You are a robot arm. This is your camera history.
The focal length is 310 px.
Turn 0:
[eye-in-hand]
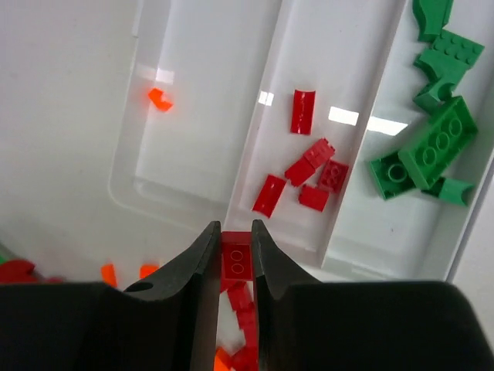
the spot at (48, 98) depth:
291 mm
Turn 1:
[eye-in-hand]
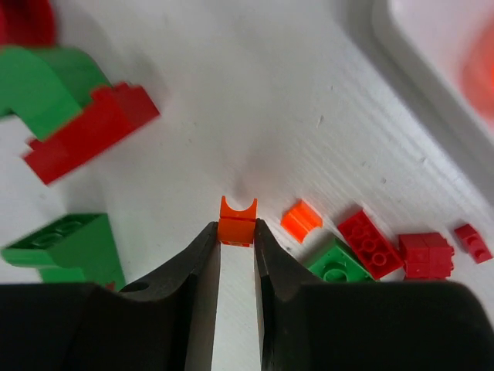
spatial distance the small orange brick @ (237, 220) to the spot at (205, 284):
53 mm
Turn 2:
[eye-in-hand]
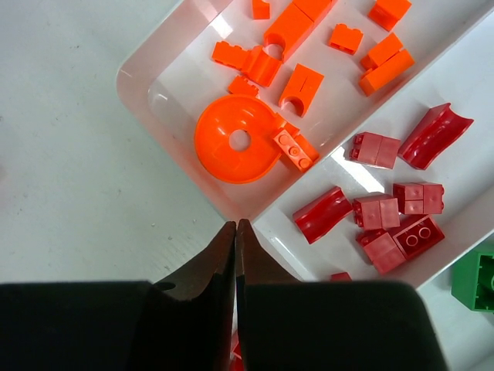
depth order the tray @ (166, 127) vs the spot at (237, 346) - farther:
the tray @ (166, 127)
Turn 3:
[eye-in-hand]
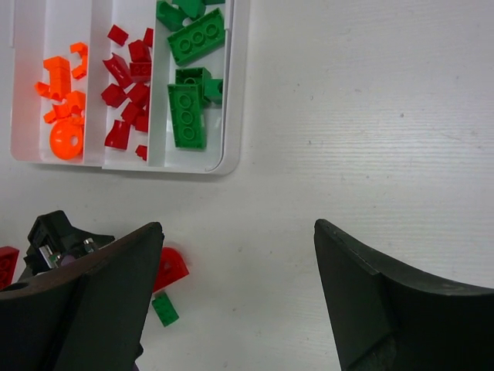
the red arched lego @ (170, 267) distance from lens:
318 mm
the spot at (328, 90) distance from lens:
295 mm
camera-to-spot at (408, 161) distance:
277 mm
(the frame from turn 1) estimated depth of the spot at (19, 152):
192 mm
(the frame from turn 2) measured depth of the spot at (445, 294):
180 mm
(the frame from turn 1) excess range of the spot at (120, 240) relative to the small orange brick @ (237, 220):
61 mm
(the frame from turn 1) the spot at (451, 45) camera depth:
124 mm
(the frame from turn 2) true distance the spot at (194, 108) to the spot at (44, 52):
102 mm
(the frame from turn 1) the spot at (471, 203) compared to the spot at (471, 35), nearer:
the spot at (471, 35)
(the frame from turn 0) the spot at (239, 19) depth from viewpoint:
249 mm
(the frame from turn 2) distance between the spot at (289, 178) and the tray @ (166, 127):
80 mm
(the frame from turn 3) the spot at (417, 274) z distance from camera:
81 mm
